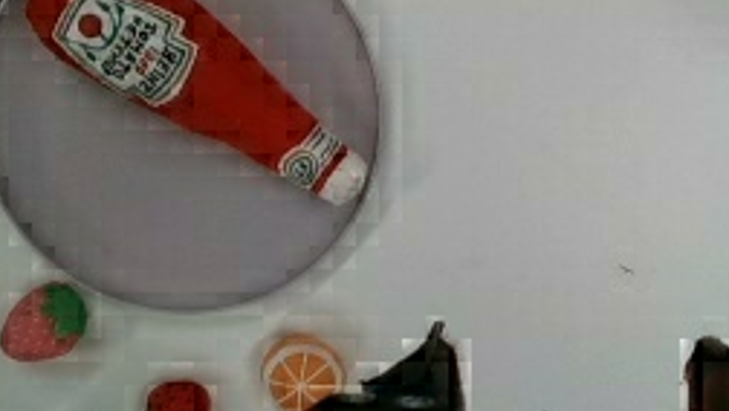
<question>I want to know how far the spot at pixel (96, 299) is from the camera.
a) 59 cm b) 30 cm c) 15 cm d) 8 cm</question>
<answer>a</answer>
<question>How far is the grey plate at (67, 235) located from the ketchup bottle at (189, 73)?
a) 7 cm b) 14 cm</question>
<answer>b</answer>
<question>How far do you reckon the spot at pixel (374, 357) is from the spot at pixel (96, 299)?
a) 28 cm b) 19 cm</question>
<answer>b</answer>
